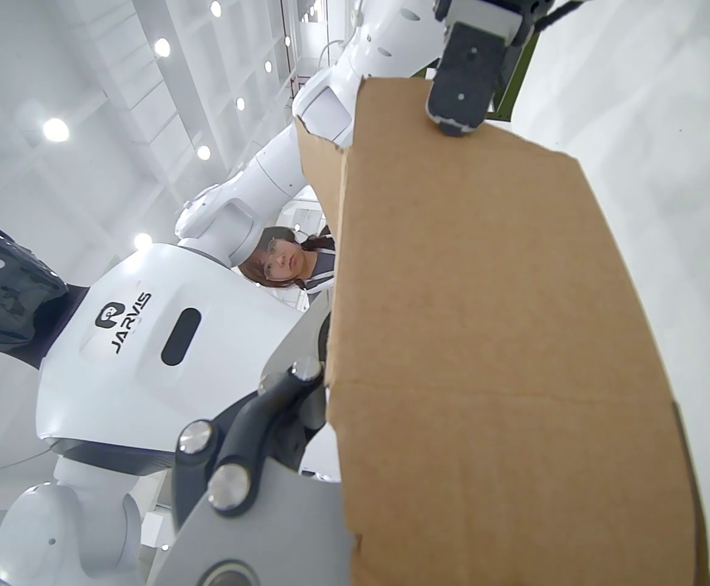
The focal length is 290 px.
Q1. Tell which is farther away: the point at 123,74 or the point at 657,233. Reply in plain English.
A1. The point at 123,74 is deeper.

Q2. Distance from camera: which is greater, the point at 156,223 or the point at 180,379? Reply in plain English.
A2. My answer is the point at 156,223.

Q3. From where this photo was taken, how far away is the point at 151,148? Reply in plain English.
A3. Approximately 4.00 metres.

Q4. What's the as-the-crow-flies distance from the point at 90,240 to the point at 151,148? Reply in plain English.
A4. 1.57 metres

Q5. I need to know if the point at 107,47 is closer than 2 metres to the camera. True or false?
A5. False.

